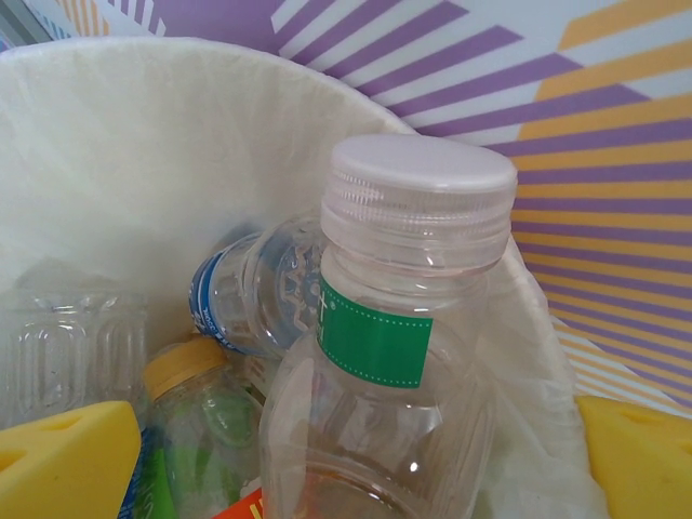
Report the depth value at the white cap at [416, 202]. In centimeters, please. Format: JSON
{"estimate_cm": 8.8}

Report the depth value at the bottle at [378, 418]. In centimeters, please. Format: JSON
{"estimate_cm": 10.3}

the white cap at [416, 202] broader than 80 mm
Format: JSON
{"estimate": false}

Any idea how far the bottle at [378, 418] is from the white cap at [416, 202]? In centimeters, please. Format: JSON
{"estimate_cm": 5.3}

